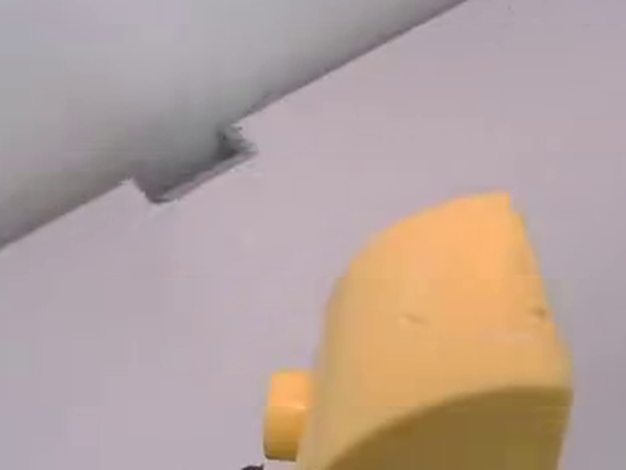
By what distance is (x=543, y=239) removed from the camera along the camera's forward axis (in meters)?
0.382

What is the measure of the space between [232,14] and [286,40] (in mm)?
44

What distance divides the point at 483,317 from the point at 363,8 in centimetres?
46.8

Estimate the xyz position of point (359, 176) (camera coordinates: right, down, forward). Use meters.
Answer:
(0.026, -0.032, 0.427)

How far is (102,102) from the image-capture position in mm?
440

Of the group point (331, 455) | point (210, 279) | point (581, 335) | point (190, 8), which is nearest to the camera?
point (331, 455)

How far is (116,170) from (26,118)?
0.065m

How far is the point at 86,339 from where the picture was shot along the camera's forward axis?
383 mm

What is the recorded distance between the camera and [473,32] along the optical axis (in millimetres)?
496

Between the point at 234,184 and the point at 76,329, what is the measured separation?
0.375 feet

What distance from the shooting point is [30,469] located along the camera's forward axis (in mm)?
343

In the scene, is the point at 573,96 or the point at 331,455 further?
the point at 573,96

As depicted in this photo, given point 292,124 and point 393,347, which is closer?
point 393,347

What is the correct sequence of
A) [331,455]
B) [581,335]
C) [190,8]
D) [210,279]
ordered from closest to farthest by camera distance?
[331,455], [581,335], [210,279], [190,8]

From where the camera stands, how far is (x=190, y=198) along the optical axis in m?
0.435

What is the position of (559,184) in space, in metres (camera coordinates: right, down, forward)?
(0.130, -0.027, 0.404)

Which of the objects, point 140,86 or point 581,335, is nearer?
point 581,335

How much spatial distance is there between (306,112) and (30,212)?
168mm

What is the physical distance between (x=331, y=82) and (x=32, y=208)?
0.626ft

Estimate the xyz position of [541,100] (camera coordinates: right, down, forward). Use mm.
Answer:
(134, -79, 446)

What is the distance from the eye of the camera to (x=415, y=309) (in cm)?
6.5

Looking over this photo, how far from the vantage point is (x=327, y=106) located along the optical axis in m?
0.470

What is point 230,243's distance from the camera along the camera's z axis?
0.409m
